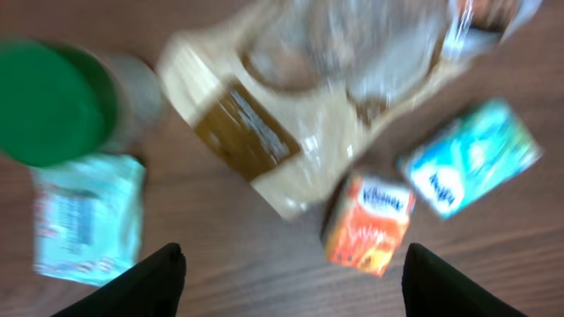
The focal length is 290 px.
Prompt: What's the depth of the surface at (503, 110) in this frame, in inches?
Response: 7.2 inches

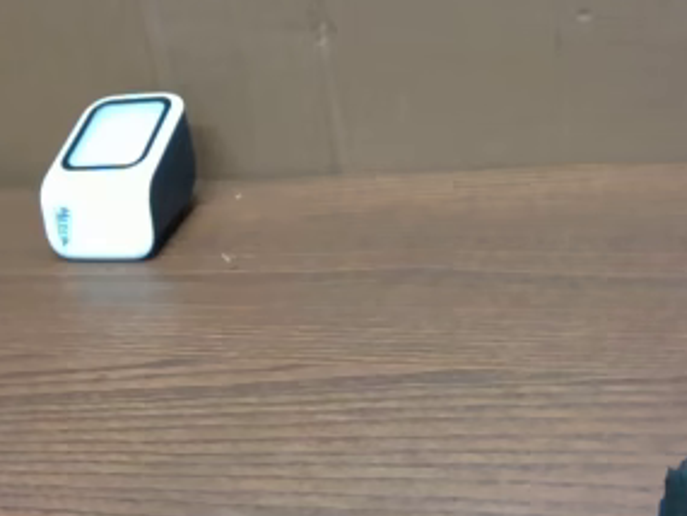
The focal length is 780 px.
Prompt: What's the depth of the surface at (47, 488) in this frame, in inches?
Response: 14.5 inches

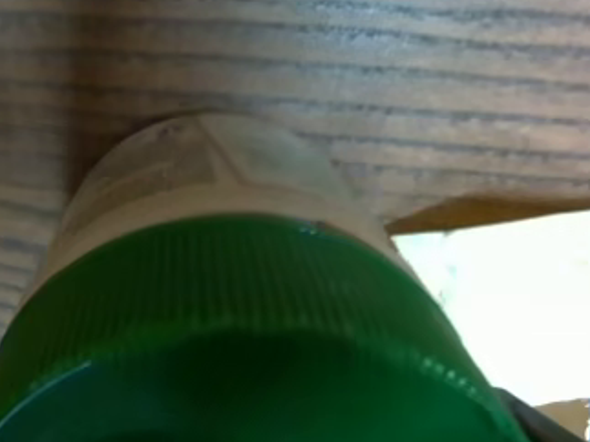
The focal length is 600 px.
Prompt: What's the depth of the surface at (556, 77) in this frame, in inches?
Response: 5.4 inches

